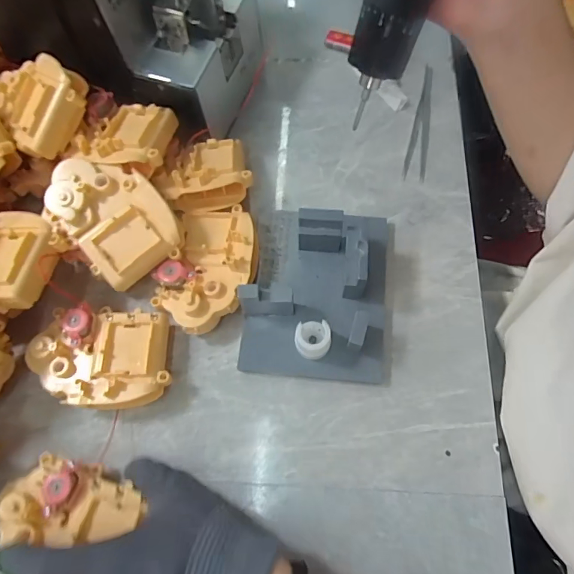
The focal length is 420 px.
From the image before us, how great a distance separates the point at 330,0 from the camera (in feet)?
1.533

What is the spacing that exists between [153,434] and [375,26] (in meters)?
0.298

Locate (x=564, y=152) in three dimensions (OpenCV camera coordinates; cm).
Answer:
(18.3, -8.9, 27.7)

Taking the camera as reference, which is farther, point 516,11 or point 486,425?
point 486,425

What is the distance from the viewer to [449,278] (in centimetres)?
34.2

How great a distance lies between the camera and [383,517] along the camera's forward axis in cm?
28.3

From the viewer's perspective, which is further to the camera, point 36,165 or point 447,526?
point 36,165

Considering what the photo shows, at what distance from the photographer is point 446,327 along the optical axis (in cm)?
32.6

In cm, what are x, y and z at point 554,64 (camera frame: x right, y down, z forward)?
(15.1, -12.5, 23.7)

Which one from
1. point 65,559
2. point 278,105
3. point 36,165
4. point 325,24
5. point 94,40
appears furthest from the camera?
point 325,24

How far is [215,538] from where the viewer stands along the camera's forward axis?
0.242m

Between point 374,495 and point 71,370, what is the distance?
230 mm

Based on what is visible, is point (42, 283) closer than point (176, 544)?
No

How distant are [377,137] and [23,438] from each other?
38.6 centimetres

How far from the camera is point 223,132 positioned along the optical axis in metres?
0.408

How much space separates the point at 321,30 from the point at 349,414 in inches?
15.70

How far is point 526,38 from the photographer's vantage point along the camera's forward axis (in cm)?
22.6

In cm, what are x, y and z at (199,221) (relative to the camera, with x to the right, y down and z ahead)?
(-7.1, -5.2, 34.2)

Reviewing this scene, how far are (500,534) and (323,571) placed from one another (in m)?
0.119

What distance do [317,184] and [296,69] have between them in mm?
139

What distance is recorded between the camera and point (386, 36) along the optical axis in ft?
0.738

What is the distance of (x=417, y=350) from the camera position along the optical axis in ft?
1.052

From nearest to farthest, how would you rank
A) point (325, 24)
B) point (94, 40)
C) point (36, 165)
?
point (94, 40) < point (36, 165) < point (325, 24)
